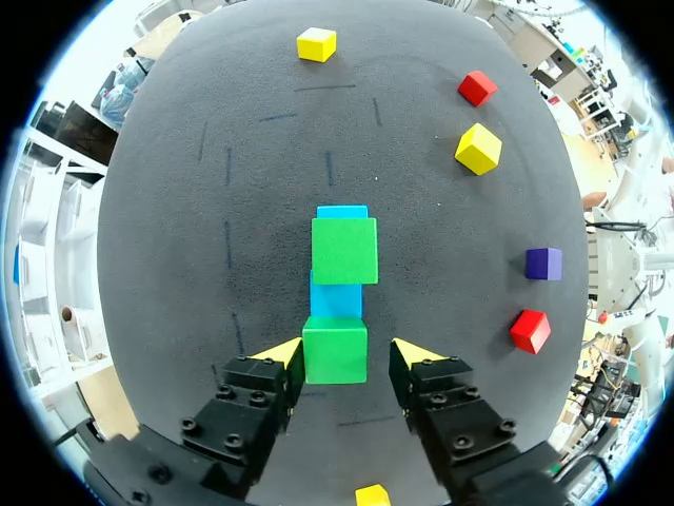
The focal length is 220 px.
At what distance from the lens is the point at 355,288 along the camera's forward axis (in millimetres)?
129

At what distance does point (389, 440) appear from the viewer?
0.153 meters

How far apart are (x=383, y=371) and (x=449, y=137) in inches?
8.36

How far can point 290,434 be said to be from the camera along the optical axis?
14.8 centimetres

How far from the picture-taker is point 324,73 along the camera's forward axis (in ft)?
0.540

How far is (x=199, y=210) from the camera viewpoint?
0.152 m

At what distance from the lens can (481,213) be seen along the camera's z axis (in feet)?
0.551

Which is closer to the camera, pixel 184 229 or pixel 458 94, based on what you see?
pixel 184 229

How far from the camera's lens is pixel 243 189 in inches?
6.11

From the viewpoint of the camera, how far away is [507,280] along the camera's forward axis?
0.549 ft

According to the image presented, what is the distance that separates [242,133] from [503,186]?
25.1 cm

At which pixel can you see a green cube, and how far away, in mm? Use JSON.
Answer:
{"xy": [335, 351], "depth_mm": 97}

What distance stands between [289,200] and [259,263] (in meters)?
0.051

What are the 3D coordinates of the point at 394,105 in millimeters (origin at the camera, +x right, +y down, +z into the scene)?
(44, -140, 167)

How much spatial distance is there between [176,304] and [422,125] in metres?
0.269

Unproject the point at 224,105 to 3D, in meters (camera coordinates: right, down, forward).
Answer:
(-0.121, -0.150, 0.157)
